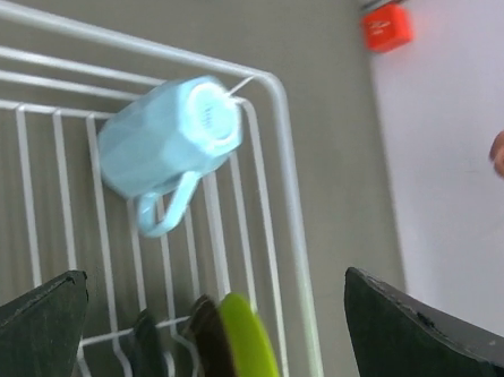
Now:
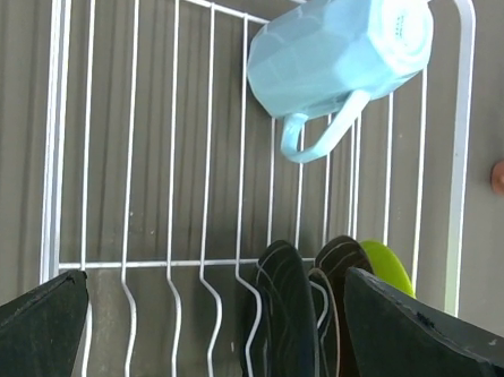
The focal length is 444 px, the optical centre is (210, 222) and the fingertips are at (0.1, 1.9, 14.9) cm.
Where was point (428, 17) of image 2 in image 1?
[232, 106]
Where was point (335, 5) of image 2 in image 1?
[153, 106]
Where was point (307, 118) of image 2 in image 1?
[157, 195]
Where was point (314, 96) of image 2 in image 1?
[155, 179]
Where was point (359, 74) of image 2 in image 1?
[183, 160]
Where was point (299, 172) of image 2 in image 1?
[162, 243]
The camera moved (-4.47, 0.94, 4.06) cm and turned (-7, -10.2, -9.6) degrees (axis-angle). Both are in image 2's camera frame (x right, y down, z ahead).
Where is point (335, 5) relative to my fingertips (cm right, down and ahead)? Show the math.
In image 1: (153, 106)
Lens distortion: small
Corrected for the turn = (153, 106) rotated by (7, 10.2, 9.6) degrees = (257, 45)
Parallax in x = 257 − 335 = -78 px
Pixels from centre = 257 − 210 = 47 px
Depth = (focal length × move right − pixels from centre × move ahead) / parallax = (444 × (-4.47) − 47 × 4.06) / (-78) = (-1984.68 − 190.82) / (-78) = -2175.5 / (-78) = 27.9 cm
Right of the camera ≈ 7.9 cm
Down from the camera ≈ -13.8 cm
From the fingertips = (right, down, depth) − fingertips = (7.9, -13.8, 27.9) − (0.1, 1.9, 14.9) = (7.8, -15.7, 13.0) cm
Between the fingers? no
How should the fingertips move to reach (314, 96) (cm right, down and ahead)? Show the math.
In image 1: (155, 179)
Lens distortion: small
Corrected for the turn = (155, 179) rotated by (7, 10.2, 9.6) degrees = (246, 122)
Parallax in x = 246 − 314 = -68 px
Pixels from centre = 246 − 210 = 36 px
Depth = (focal length × move right − pixels from centre × move ahead) / parallax = (444 × (-4.47) − 36 × 4.06) / (-68) = (-1984.68 − 146.16) / (-68) = -2130.84 / (-68) = 31.3 cm
Right of the camera = (x − centre x) × depth / focal length = (314 − 210) × 31.3 / 444 = 7.3 cm
Down from the camera = (y − centre y) × depth / focal length = (96 − 222) × 31.3 / 444 = -8.9 cm
From the fingertips = (right, down, depth) − fingertips = (7.3, -8.9, 31.3) − (0.1, 1.9, 14.9) = (7.2, -10.8, 16.4) cm
Between the fingers? no
